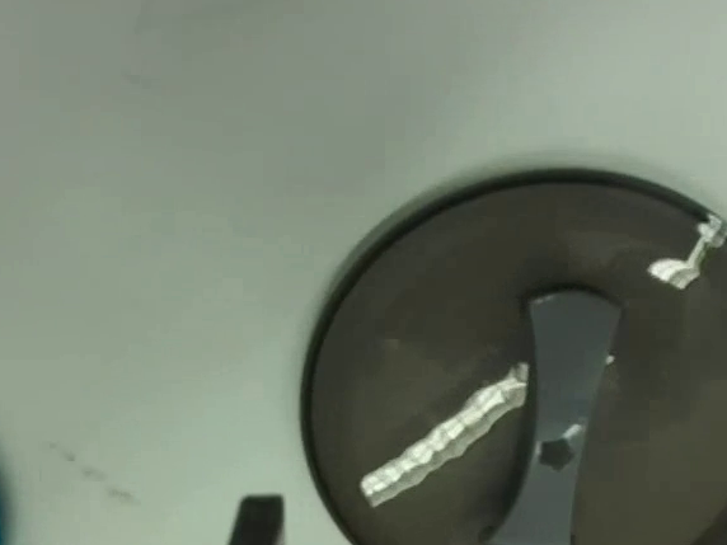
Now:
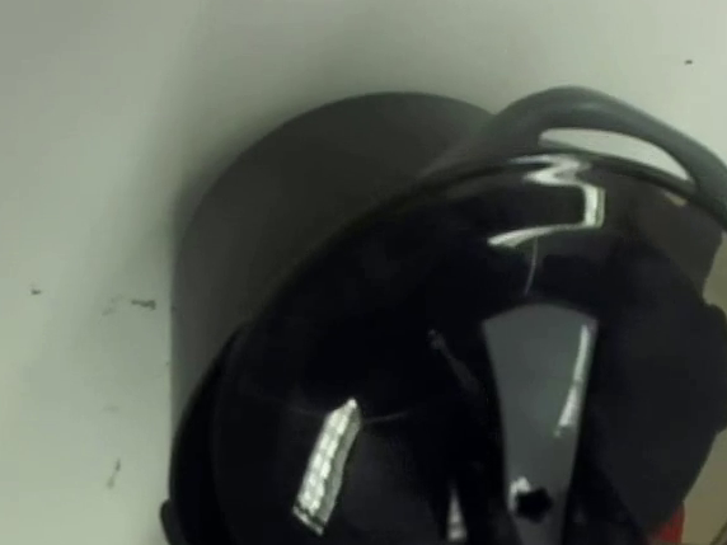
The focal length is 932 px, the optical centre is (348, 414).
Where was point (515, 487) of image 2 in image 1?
on the gripper
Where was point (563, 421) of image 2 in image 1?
moved
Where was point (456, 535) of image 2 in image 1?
on the gripper
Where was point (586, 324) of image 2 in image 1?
moved
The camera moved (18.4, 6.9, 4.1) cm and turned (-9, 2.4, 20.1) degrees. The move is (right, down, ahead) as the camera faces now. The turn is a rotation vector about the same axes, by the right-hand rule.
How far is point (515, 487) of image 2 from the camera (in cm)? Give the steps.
Match in image 1: it moves with the camera, so can't triangulate
Depth by eye ≈ 15.4 cm
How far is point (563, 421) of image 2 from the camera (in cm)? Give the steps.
Match in image 1: it moved, so can't triangulate
Depth by eye ≈ 15.5 cm
